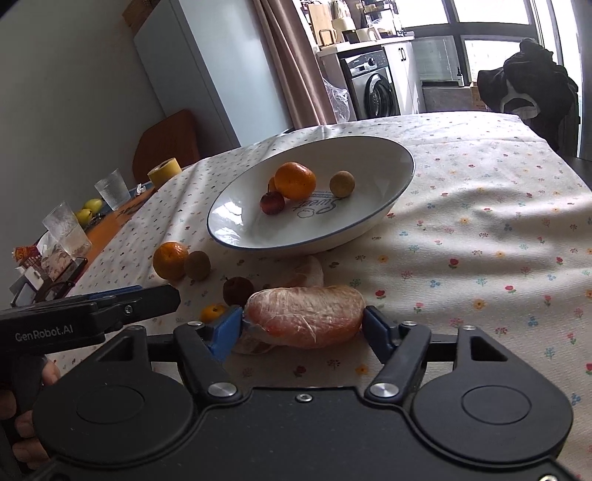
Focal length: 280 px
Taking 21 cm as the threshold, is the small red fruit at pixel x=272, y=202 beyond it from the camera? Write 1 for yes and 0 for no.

1

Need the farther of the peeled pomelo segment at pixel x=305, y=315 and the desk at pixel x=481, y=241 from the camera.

The desk.

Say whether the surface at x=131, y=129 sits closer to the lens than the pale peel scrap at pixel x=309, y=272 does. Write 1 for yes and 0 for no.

0

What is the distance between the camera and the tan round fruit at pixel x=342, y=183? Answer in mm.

Roughly 263 mm.

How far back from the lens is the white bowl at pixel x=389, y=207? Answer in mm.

Roughly 186 mm.

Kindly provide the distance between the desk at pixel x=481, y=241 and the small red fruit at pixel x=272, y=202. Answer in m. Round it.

Roughly 0.20 m.

